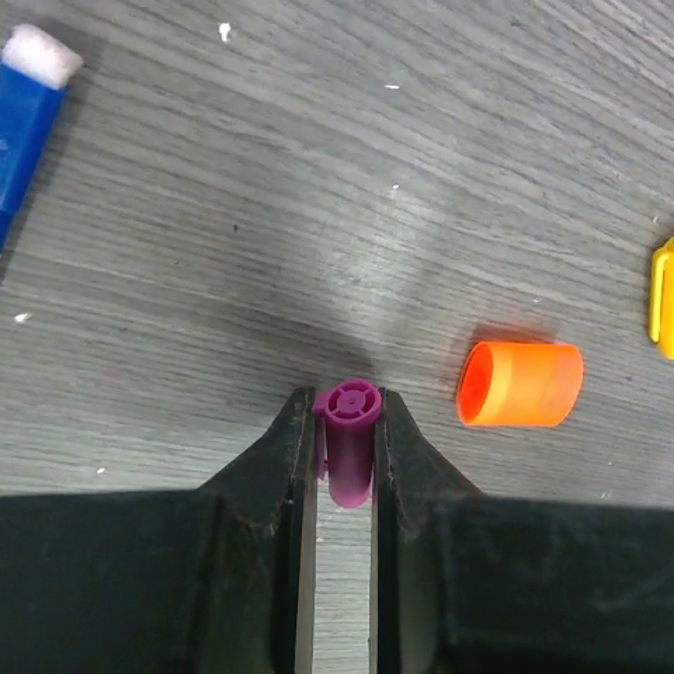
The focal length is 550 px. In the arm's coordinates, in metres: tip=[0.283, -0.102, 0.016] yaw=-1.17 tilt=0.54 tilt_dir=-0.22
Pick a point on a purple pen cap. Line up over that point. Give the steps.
Purple pen cap: at (346, 410)
Where the gripper would land: (336, 394)
Gap right in the image ≈ -0.007 m
Gap up in the image ≈ 0.013 m (measured in the arm's xy plane; from this camera angle, the point appears below the landing spot)
Image right, in the arm's axes = (cos(yaw), sin(yaw)) = (cos(-1.17), sin(-1.17)) = (0.390, -0.921)
Image up, in the arm's axes = (-sin(yaw), cos(yaw)) = (0.921, 0.390)
Move = gap right · image right + gap up · image up = -0.007 · (0.390, -0.921) + 0.013 · (0.921, 0.390) = (0.009, 0.012) m
Target = tip + move = (0.283, -0.102) + (0.009, 0.012) = (0.292, -0.090) m
Distance to move = √(0.009² + 0.012²) = 0.015 m
Lined up to begin with (within 0.02 m)? 0.015 < 0.02, so yes
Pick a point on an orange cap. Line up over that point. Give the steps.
Orange cap: at (514, 385)
Where the gripper would land: (336, 394)
Gap right in the image ≈ 0.046 m
Gap up in the image ≈ 0.003 m
Image right, in the arm's axes = (cos(yaw), sin(yaw)) = (cos(-1.17), sin(-1.17)) = (0.390, -0.921)
Image up, in the arm's axes = (-sin(yaw), cos(yaw)) = (0.921, 0.390)
Move = gap right · image right + gap up · image up = 0.046 · (0.390, -0.921) + 0.003 · (0.921, 0.390) = (0.021, -0.041) m
Target = tip + move = (0.283, -0.102) + (0.021, -0.041) = (0.304, -0.143) m
Distance to move = √(0.021² + (-0.041)²) = 0.046 m
Lined up to begin with (within 0.02 m)? 0.046 ≥ 0.02, so no
